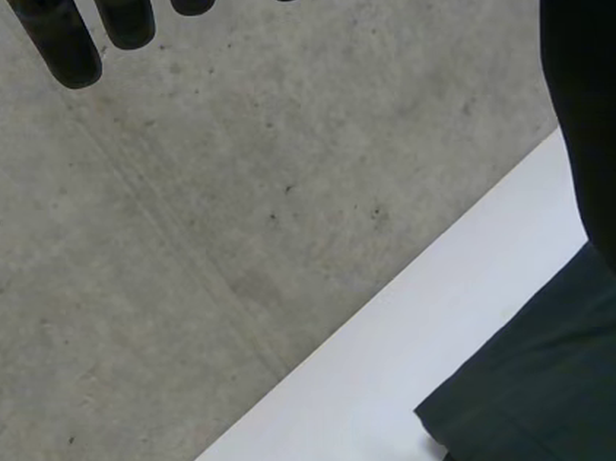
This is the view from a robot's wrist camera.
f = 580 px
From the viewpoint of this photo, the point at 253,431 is 575 millimetres away.
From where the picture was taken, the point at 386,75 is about 735 millimetres away.
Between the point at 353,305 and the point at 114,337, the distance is 274 millimetres.
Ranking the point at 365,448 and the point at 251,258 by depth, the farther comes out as the point at 251,258.
